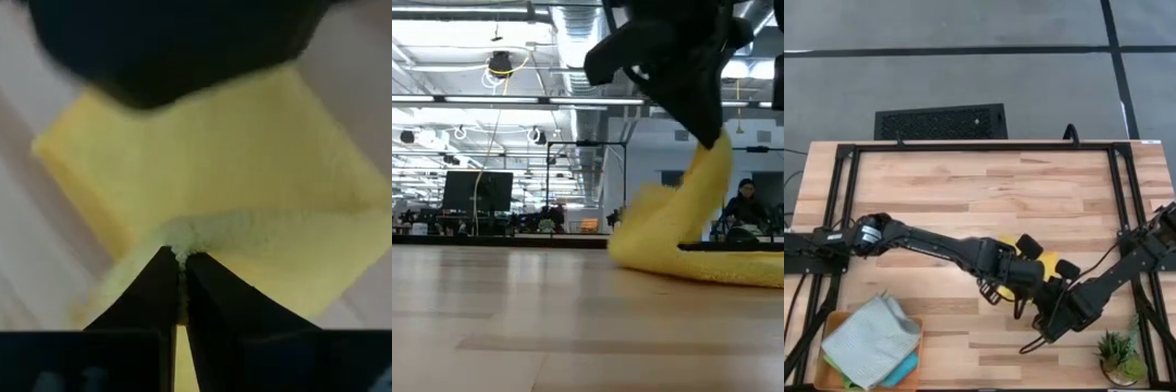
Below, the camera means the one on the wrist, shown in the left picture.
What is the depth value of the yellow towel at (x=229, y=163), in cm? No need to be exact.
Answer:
approximately 20 cm
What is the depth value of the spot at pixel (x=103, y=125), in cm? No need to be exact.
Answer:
approximately 22 cm
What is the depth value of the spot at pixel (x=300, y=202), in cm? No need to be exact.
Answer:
approximately 19 cm
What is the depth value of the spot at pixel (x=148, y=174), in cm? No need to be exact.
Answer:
approximately 22 cm
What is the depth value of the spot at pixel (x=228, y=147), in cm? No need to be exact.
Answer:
approximately 20 cm
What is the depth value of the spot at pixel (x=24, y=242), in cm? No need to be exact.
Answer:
approximately 26 cm
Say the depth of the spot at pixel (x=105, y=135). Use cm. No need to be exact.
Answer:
approximately 22 cm
